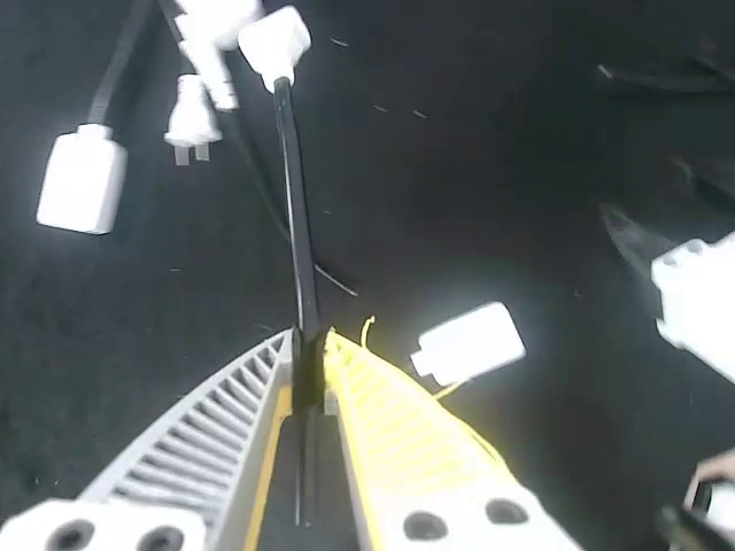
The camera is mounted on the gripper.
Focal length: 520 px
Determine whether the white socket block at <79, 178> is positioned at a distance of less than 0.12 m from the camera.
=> no
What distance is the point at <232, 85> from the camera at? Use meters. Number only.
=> 0.302
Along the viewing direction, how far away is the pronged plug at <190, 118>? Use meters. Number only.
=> 0.293
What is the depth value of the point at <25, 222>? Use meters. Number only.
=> 0.300
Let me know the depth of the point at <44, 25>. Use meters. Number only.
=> 0.308
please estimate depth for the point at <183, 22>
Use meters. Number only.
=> 0.297
